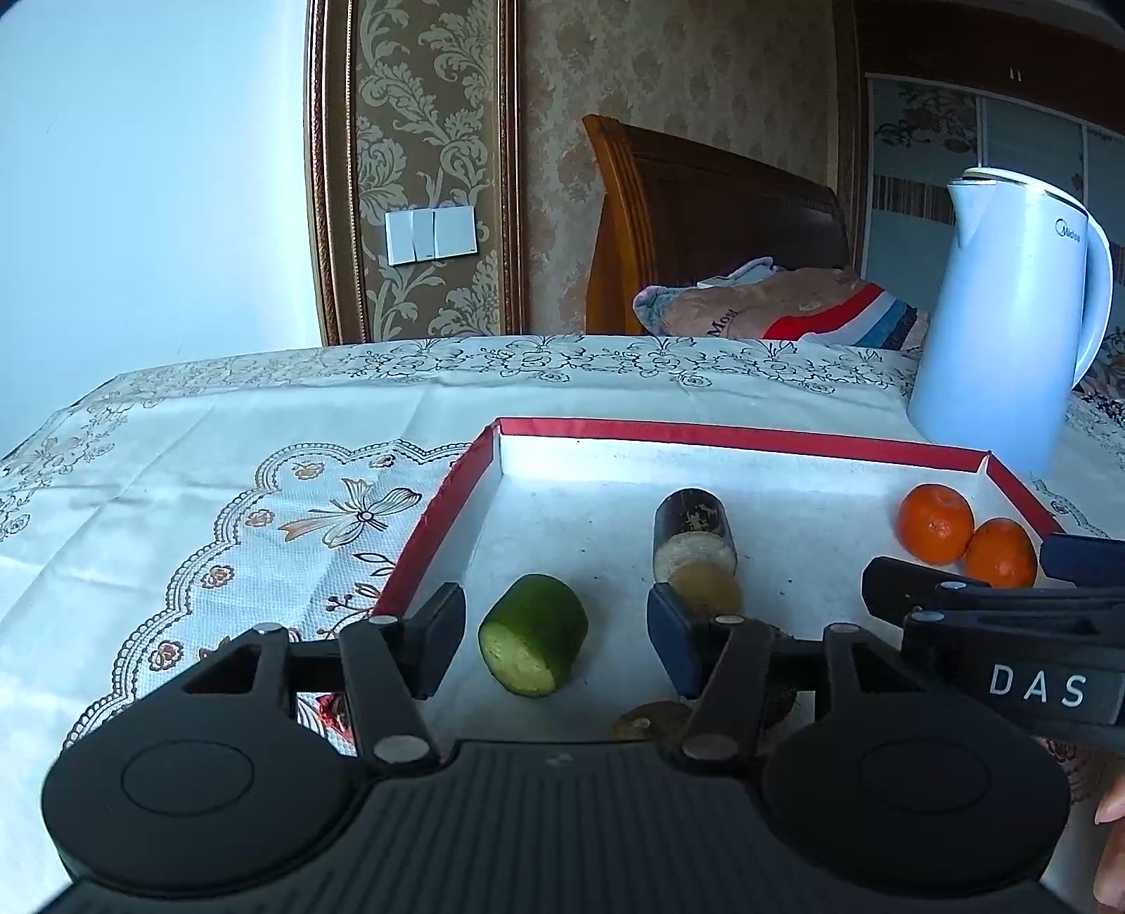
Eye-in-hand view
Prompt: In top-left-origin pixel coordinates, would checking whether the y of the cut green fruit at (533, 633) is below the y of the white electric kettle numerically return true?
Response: no

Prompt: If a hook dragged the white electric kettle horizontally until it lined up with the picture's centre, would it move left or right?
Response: left

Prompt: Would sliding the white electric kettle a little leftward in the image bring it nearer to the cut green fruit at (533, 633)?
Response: yes

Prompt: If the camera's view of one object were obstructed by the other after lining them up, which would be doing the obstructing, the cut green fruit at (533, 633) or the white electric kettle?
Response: the cut green fruit

